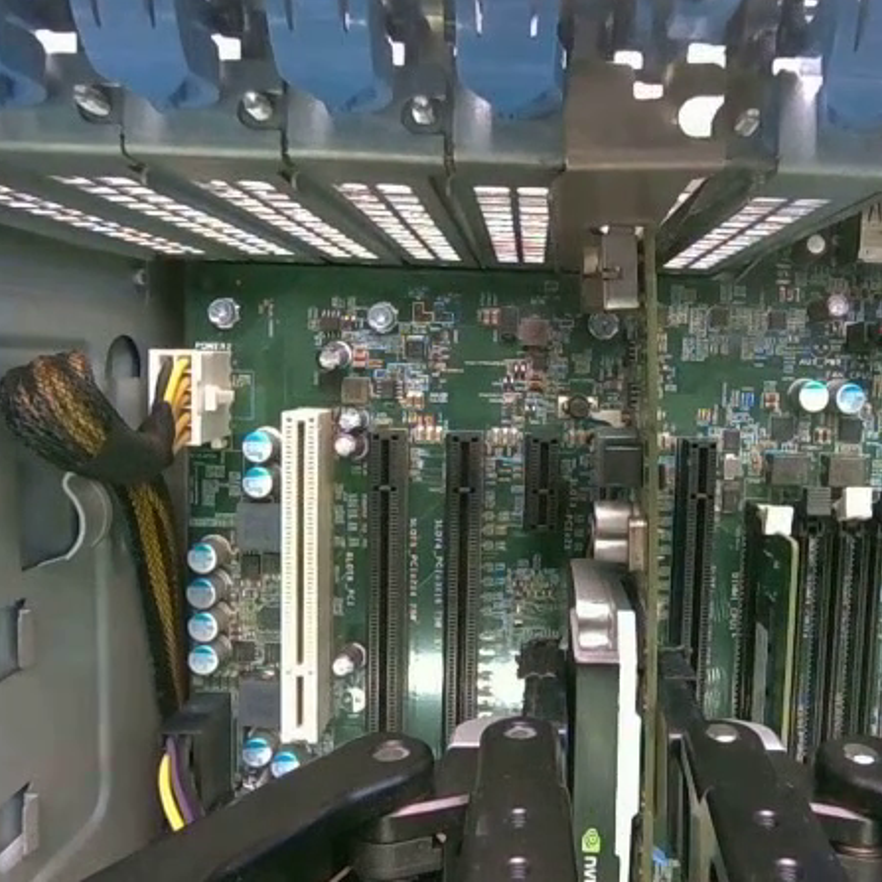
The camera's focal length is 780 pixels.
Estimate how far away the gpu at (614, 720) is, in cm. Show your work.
Actual size ≈ 1.1 cm
Edge pixels: (571, 720), (638, 720)
Size in pixels = 638 - 571 = 67 px
Depth = focal length × actual size / size in pixels = 780 × 1.1 / 67 = 12.8 cm
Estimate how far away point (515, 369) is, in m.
0.208
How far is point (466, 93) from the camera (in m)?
0.095
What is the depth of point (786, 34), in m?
0.095
